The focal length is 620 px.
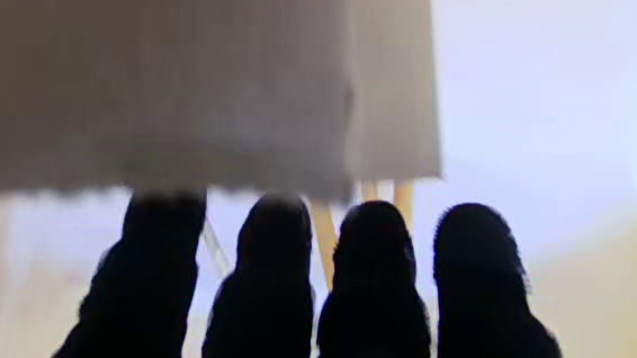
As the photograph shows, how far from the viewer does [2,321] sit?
0.450 m

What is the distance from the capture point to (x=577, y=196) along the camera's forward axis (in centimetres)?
46.0

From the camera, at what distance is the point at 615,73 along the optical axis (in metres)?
0.466

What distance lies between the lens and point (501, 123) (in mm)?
473

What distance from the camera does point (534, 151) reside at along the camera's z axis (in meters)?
0.467

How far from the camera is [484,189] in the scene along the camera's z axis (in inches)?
18.42

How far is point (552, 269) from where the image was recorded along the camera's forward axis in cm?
45.5

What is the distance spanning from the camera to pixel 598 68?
467 millimetres
